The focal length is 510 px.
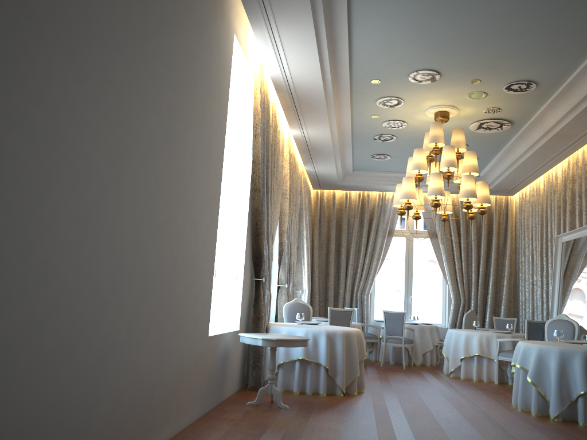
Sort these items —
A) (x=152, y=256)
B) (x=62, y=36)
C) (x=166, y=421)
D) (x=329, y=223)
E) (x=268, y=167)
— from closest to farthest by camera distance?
(x=62, y=36), (x=152, y=256), (x=166, y=421), (x=268, y=167), (x=329, y=223)

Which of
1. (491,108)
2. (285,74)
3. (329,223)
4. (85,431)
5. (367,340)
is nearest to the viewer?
(85,431)

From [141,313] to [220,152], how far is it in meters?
2.25

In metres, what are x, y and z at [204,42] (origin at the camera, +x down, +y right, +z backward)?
(-1.61, -0.81, -4.61)

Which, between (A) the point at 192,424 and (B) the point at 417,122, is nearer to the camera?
(A) the point at 192,424

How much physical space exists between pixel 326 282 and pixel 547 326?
6031mm

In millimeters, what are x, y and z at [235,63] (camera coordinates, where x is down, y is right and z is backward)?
(-1960, -720, -6357)

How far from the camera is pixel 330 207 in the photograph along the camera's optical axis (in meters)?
13.1

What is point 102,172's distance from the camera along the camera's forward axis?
289 cm

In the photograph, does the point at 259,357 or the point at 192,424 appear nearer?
the point at 192,424

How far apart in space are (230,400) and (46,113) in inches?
172

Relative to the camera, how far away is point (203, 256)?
4.83 metres

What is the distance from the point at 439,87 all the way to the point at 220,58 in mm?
3570

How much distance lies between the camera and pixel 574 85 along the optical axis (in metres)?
6.86

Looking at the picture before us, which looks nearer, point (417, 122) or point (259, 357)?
point (259, 357)

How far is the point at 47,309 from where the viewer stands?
7.97 feet

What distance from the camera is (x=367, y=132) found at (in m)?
9.33

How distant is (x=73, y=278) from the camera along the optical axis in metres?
2.64

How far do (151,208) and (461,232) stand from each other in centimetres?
1033

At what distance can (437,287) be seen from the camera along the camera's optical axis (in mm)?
19039

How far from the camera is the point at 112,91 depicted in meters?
2.97

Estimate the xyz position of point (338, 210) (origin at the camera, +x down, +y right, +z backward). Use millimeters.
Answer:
(-246, 1170, -13212)

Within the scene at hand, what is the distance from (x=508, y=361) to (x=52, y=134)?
840 cm
